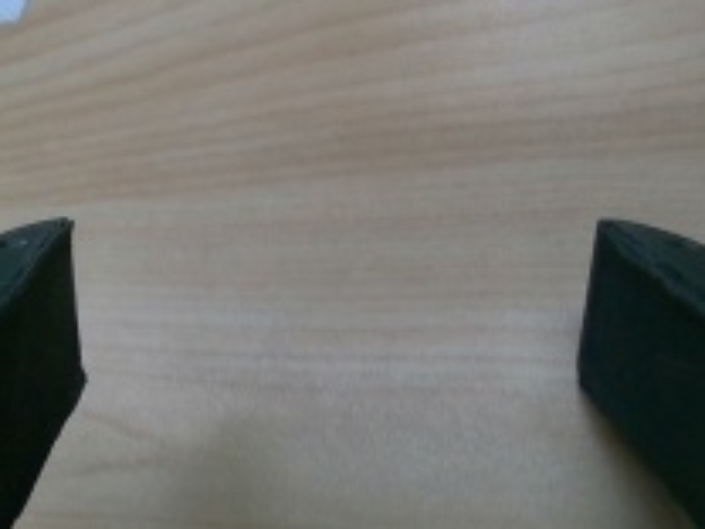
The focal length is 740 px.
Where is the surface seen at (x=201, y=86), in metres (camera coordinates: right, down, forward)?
(-0.033, -0.038, 0.155)

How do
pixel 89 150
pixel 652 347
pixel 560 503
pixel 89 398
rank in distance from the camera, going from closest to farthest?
pixel 652 347 → pixel 560 503 → pixel 89 398 → pixel 89 150

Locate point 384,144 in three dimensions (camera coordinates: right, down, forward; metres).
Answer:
(0.006, -0.022, 0.137)

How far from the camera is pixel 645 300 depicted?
8.0 centimetres

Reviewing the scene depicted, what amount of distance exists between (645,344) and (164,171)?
97 mm

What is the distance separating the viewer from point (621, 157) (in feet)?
0.415

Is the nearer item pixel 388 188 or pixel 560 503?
pixel 560 503

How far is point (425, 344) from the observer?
0.117 metres

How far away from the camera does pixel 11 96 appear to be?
0.545 feet

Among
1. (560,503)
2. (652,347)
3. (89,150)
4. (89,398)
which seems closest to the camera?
(652,347)

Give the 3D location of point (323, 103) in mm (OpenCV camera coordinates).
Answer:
(-6, -32, 145)

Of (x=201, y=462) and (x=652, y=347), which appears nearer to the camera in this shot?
(x=652, y=347)

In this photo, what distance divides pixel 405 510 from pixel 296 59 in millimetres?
92

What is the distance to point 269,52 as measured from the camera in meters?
0.155

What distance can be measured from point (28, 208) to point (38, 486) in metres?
0.059

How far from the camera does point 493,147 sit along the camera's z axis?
132mm

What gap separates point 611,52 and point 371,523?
92 millimetres

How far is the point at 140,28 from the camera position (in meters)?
0.168

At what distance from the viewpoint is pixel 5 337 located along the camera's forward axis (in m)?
0.073

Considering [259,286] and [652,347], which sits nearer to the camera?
[652,347]

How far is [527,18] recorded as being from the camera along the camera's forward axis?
145 millimetres

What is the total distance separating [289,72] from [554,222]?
0.205 feet
